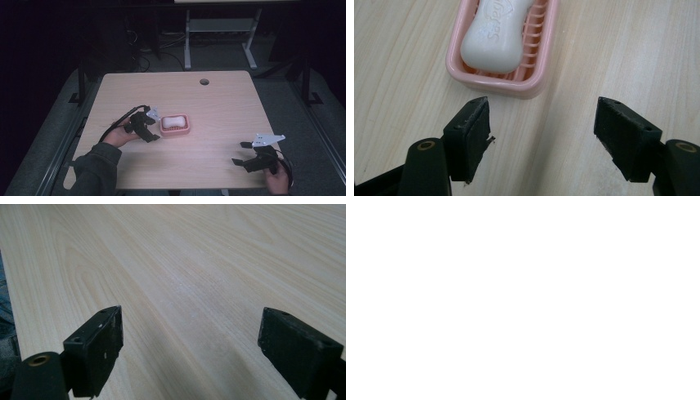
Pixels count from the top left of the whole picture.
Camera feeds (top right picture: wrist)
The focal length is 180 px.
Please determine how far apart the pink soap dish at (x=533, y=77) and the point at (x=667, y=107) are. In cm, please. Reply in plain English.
The 3D distance between the pink soap dish at (x=533, y=77) and the point at (x=667, y=107) comes to 12.4 cm.
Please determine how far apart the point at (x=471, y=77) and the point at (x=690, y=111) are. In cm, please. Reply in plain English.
The 3D distance between the point at (x=471, y=77) and the point at (x=690, y=111) comes to 19.1 cm.
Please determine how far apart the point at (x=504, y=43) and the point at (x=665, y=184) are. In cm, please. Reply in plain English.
The 3D distance between the point at (x=504, y=43) and the point at (x=665, y=184) comes to 11.8 cm.
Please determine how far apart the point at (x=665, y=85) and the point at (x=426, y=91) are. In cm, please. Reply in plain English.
The 3D distance between the point at (x=665, y=85) and the point at (x=426, y=91) comes to 22.8 cm.
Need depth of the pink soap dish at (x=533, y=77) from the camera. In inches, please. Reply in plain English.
The distance between the lens and the pink soap dish at (x=533, y=77) is 5.4 in.
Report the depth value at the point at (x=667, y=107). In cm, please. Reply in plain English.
The point at (x=667, y=107) sits 15.6 cm from the camera.
